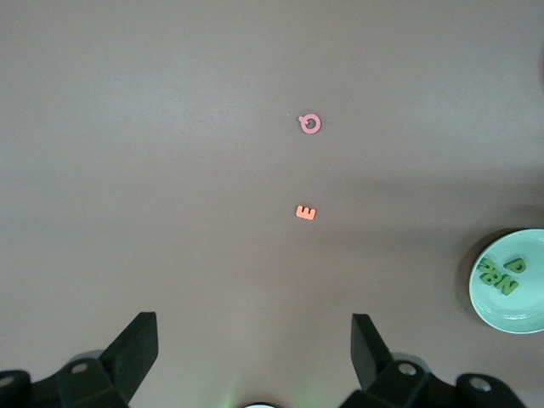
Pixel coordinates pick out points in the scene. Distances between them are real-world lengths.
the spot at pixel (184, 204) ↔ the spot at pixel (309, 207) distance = 23.2 centimeters.
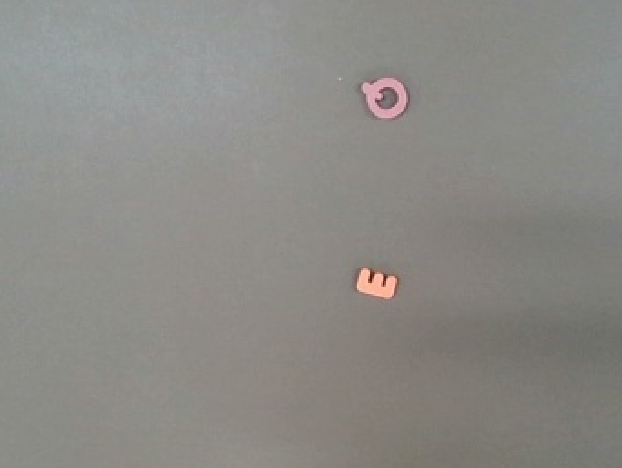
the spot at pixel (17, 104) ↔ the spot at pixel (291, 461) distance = 39.7 centimeters.
